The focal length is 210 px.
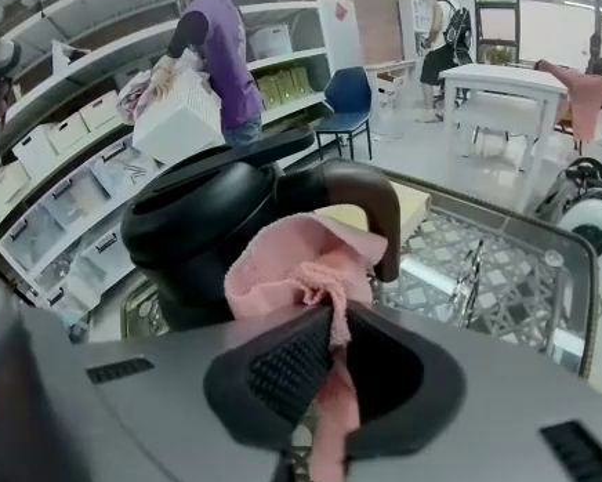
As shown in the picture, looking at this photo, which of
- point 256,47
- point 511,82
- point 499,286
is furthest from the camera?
point 256,47

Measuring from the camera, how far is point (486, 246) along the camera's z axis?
23.8cm

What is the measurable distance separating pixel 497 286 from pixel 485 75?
989 mm

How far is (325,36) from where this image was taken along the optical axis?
50.91 inches

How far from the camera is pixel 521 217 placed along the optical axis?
8.90 inches

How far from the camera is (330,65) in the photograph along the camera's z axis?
1.48 metres

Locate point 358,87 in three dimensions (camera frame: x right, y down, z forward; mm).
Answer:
(428, -1231, 1338)

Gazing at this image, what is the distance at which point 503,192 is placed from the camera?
99.6 centimetres

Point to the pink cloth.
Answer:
(300, 260)

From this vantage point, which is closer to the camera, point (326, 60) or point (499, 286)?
point (499, 286)

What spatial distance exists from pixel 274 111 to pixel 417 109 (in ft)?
7.37

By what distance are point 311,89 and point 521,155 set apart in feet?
7.34

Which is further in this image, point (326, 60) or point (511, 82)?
point (326, 60)

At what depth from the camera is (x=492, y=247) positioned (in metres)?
0.23

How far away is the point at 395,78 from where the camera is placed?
184.5cm

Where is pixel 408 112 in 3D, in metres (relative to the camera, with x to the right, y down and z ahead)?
(1.505, -1.825, 2.339)

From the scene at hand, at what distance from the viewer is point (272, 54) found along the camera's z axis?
124.8cm

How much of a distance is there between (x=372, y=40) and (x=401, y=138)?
2.03 meters

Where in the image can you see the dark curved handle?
(370, 205)
